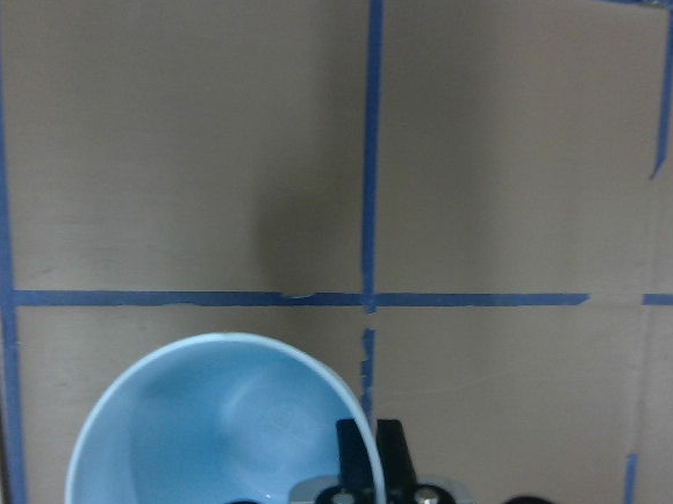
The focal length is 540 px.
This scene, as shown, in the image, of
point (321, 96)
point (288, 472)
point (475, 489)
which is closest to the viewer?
point (288, 472)

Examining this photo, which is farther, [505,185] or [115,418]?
[505,185]

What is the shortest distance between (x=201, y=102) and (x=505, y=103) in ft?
0.68

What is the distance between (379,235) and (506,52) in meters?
0.15

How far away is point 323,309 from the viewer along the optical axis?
1.242 feet

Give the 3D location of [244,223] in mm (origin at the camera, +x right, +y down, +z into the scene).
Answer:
(-62, -19, 362)

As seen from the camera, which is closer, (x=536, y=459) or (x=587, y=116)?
(x=587, y=116)

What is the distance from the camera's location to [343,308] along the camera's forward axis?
381 millimetres

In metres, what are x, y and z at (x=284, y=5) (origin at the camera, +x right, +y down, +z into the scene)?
(-0.034, -0.159, 0.349)

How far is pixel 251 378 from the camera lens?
0.20 metres

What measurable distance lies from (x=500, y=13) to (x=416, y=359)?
24.9cm

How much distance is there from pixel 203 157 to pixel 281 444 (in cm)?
21.5

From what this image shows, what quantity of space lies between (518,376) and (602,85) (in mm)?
222

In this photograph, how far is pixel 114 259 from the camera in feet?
1.15

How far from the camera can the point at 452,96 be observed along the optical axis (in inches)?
14.77

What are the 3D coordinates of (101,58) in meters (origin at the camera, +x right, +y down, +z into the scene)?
(-0.146, -0.120, 0.334)

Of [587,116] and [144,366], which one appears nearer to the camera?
[144,366]

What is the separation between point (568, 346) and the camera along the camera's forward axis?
16.33 inches

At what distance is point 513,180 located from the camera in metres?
0.39

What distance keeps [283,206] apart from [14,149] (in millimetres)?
170

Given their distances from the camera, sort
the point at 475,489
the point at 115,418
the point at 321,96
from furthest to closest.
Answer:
the point at 475,489, the point at 321,96, the point at 115,418

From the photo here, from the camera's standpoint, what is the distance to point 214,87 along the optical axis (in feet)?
1.14

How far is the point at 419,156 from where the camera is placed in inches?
14.81
